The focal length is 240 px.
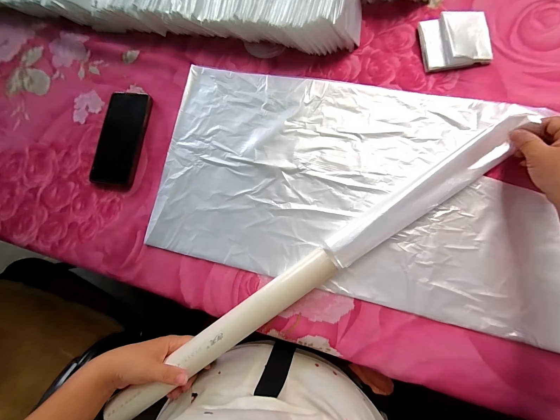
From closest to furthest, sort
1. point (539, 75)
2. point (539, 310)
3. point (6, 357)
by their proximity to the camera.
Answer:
point (539, 310)
point (539, 75)
point (6, 357)

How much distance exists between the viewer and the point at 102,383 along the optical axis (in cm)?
28.0

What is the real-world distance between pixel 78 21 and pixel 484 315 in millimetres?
787

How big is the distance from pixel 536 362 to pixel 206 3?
2.187ft

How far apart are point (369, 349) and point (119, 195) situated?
0.44m

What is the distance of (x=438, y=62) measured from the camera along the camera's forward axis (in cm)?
34.8

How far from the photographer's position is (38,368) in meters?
0.62

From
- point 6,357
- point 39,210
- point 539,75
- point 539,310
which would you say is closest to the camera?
point 539,310

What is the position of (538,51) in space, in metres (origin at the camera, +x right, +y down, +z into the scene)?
(0.362, -0.222, 0.338)

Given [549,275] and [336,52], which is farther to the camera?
[336,52]

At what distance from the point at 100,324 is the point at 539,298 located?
81.9 centimetres

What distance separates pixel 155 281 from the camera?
371 millimetres

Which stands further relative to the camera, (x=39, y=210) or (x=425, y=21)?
(x=39, y=210)

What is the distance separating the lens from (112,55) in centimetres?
43.1

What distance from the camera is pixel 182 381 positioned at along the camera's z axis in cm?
29.6

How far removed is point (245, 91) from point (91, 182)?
299 millimetres

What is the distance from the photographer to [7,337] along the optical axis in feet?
1.87

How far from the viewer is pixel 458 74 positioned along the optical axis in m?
0.35

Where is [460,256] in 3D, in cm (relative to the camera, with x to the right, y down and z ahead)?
(23.4, 6.0, 31.4)

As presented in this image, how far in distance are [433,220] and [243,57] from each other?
1.270 ft

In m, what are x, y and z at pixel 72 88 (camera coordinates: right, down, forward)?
(-0.370, -0.217, 0.432)

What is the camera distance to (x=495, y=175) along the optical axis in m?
0.32

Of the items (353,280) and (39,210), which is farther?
(39,210)
